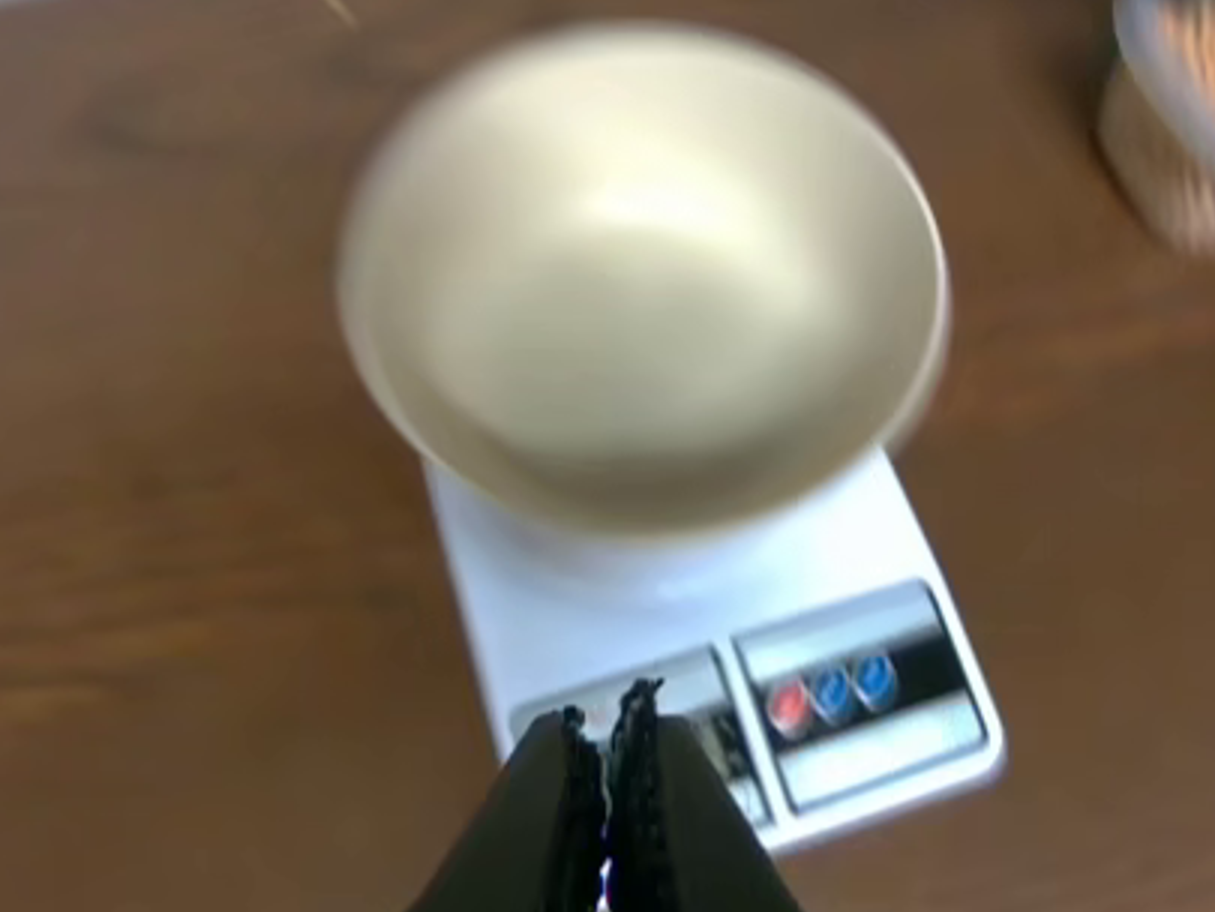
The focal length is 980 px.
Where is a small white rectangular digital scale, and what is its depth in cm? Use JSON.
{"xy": [790, 619], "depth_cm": 31.3}
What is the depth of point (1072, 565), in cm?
34.2
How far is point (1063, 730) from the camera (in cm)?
31.9
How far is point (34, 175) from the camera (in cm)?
41.4
